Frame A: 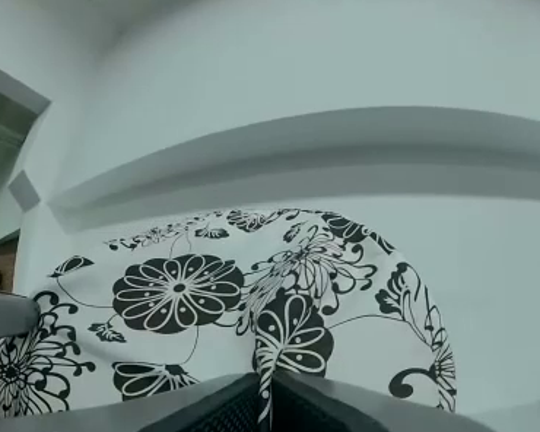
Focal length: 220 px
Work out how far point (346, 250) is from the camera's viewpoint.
It's 0.141 m away.

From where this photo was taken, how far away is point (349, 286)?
I'd estimate 0.123 m.

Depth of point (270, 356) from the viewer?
The depth is 0.094 m.

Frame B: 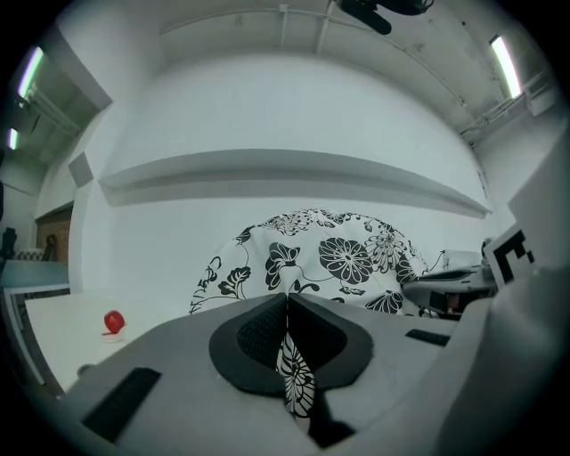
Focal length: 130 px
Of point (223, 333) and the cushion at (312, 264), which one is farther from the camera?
The cushion at (312, 264) is deeper.

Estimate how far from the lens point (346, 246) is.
Point (346, 246) sits about 0.178 m away.

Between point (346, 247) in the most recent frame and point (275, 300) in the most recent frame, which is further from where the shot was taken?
Point (346, 247) in the most recent frame is further.

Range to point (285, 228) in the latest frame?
Roughly 0.178 m from the viewpoint.

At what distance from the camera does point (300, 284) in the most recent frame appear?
0.133 m.

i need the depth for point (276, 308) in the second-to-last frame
0.110 m or so.

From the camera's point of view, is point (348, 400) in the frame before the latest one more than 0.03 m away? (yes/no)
yes

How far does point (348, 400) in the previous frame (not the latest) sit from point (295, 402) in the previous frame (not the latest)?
Close to 0.020 m.

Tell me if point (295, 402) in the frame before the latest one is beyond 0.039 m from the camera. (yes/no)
yes

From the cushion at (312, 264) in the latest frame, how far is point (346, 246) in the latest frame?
Straight line: 0.064 m.

